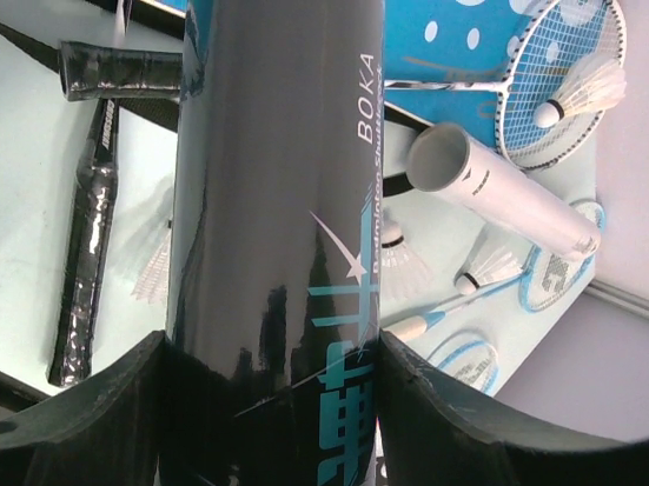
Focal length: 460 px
Would the black racket handle @ (94, 71) have a smaller row number than the black tube @ (267, 470) in an image array where row 0 is the top?
yes
If a scanner swept across the photo starting from its left edge, which would it reach first, the black racket handle @ (94, 71) or the white tube @ (450, 165)?
the black racket handle
To bring the black tube @ (267, 470) toward the white tube @ (450, 165), should the gripper drag it leftward in the image?
no
Suppose one were moved onto the camera's line of sight to the other, both keeping their distances. Which of the black tube @ (267, 470) or the white tube @ (450, 165) would do the blocking?
the black tube
If the arm jogs its gripper a bit to the left in the camera image, does that move it away from or toward the black racket handle @ (94, 71)?
toward
Suppose someone stood far beyond both objects, looking straight back toward the camera. Which would be farther from them, the white tube @ (450, 165) or the black tube @ (267, 470)?
the black tube
